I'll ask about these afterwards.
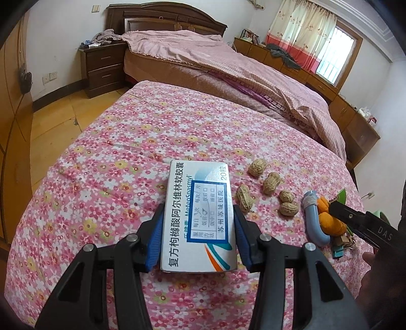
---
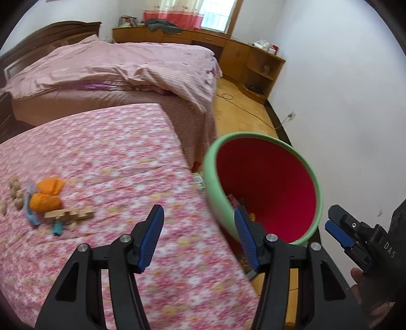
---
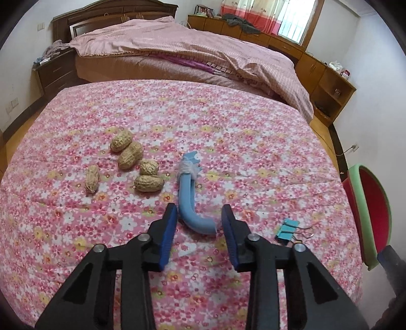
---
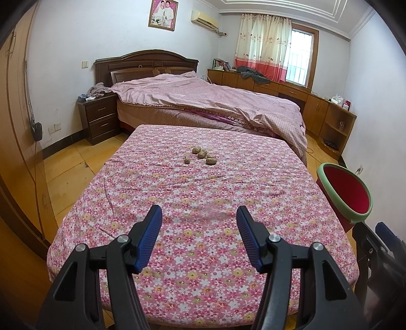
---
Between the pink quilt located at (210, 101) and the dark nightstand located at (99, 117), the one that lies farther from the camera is the dark nightstand.
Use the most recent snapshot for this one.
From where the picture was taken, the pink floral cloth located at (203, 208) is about 26.1 cm away.
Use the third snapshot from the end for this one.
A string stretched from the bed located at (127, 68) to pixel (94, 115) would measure 47.7 cm.
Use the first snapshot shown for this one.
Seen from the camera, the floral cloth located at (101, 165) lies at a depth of 13.1 cm.
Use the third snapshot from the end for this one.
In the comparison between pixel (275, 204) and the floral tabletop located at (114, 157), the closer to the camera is the floral tabletop located at (114, 157).
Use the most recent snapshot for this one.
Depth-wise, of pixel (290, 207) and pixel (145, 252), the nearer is pixel (145, 252).
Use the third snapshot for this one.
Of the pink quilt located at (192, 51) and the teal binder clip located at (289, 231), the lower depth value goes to the teal binder clip.
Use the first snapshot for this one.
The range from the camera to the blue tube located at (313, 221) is 13.4 cm.
